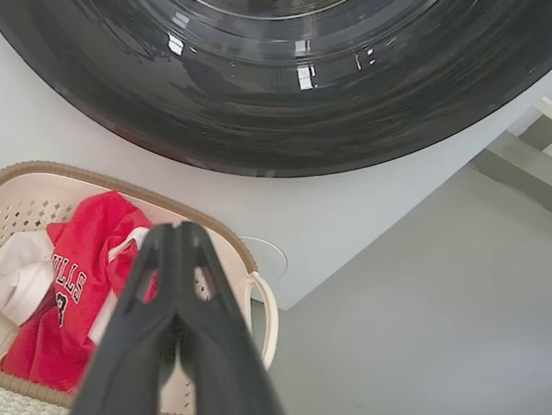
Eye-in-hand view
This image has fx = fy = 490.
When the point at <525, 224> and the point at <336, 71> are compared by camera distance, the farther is the point at <525, 224>.
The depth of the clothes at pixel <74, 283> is 17.8 inches.
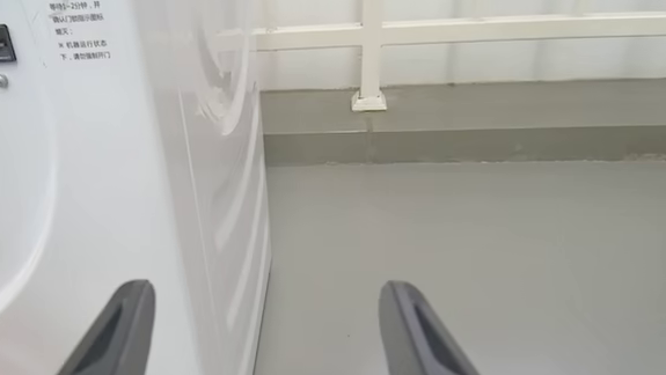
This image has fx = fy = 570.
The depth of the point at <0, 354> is 16.7 inches.
